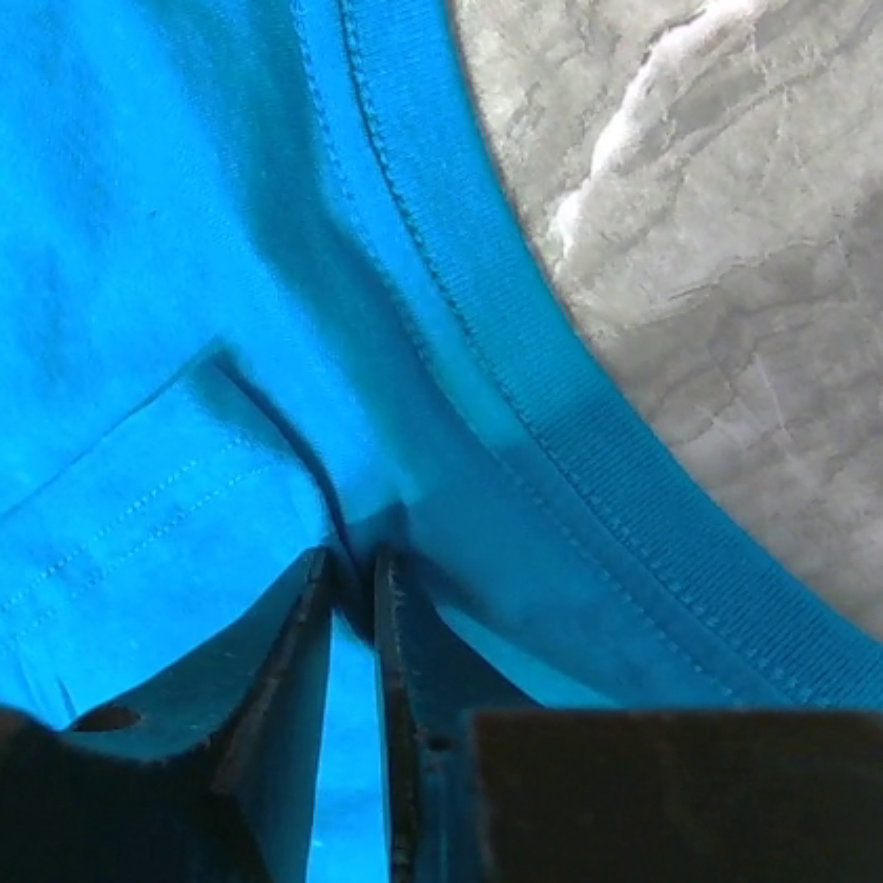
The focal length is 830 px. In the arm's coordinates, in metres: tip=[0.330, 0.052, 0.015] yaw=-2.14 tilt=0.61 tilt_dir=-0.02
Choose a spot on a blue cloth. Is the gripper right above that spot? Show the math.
Blue cloth: at (118, 289)
Spot straight below the gripper: (350, 571)
Offset right in the image ≈ -0.043 m
Offset up in the image ≈ 0.049 m
Image right, in the arm's axes = (cos(yaw), sin(yaw)) = (cos(-2.14), sin(-2.14)) = (-0.539, -0.842)
Image up, in the arm's axes = (-sin(yaw), cos(yaw)) = (0.842, -0.539)
Move = offset right * image right + offset up * image up = -0.043 * (-0.539, -0.842) + 0.049 * (0.842, -0.539) = (0.064, 0.010) m
Goal = tip + move = (0.330, 0.052) + (0.064, 0.010) = (0.394, 0.062) m
Distance to move = sqrt(0.064^2 + 0.010^2) = 0.065 m
Lined up (within 0.02 m)? 0.065 >= 0.02, so no
